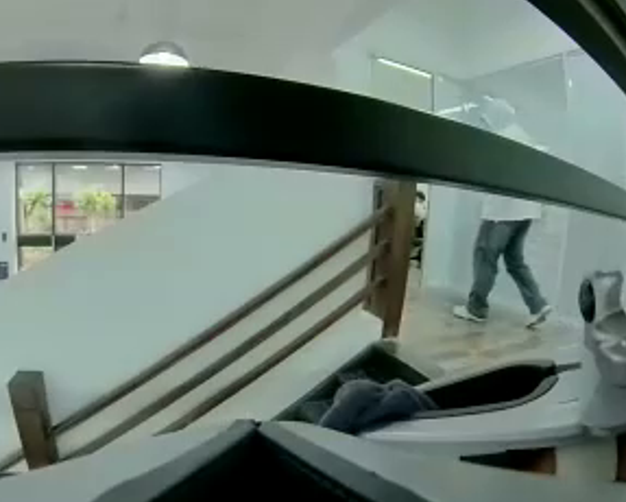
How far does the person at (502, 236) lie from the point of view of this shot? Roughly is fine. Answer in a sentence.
From the lens, the person at (502, 236) is about 2.83m away.

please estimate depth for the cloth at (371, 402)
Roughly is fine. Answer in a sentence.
The distance between the lens and the cloth at (371, 402) is 0.15m.

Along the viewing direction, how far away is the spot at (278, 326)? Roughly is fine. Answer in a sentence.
Along the camera's viewing axis, the spot at (278, 326) is 1.69m out.

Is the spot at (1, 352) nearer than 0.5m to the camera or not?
No

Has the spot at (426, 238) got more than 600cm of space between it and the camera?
No

